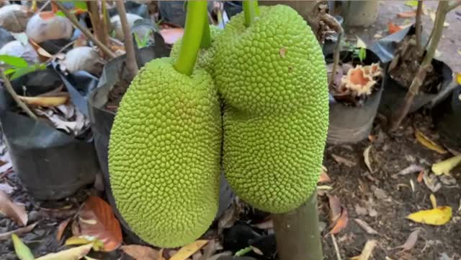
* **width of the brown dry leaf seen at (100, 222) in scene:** 0.08 meters
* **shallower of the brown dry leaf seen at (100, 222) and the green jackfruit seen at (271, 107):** the green jackfruit
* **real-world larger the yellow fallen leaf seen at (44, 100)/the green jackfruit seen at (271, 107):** the green jackfruit
